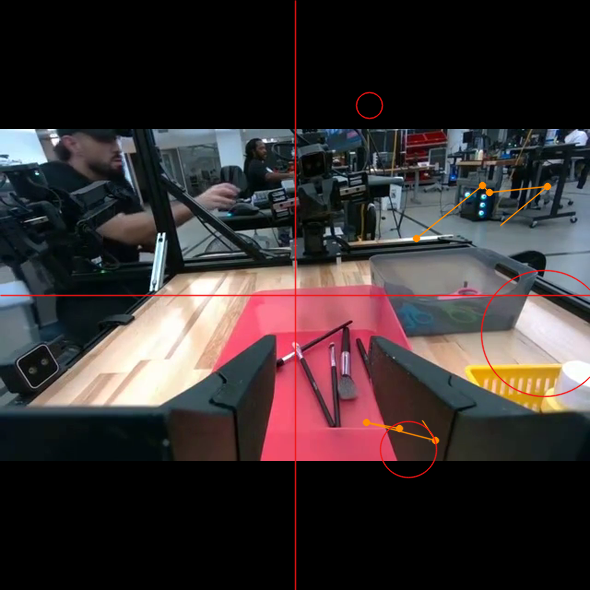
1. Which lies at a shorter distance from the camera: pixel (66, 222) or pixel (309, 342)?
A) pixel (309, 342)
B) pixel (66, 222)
A
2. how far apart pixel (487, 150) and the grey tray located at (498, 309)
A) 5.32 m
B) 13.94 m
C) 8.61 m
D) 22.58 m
A
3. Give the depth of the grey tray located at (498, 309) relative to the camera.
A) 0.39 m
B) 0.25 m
A
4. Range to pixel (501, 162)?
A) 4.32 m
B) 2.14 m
A
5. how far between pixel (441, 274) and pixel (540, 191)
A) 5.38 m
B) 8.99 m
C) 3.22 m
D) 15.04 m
A
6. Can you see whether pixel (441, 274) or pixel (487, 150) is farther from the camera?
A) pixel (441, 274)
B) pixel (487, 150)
B
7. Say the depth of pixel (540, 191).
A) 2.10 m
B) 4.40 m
B
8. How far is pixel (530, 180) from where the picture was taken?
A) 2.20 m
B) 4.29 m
B
